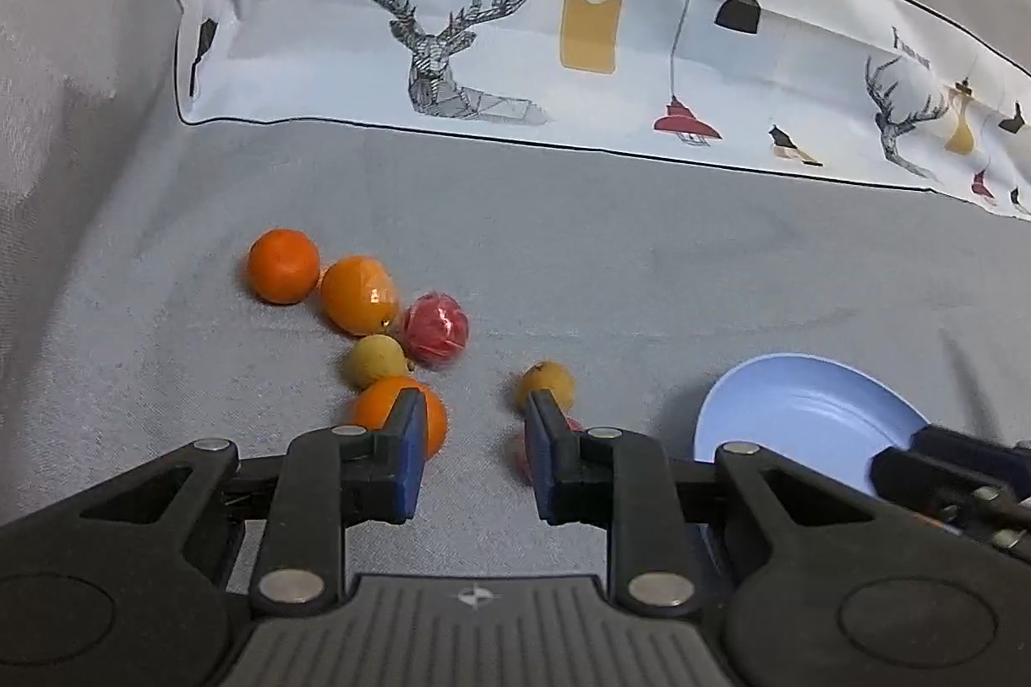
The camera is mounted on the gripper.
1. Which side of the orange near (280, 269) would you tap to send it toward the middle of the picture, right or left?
left
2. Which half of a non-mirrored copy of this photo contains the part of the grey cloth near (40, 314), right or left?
left
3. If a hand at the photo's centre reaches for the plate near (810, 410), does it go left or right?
right
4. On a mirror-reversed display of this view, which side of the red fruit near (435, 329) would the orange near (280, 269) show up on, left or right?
right
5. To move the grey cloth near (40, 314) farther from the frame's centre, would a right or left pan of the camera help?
right
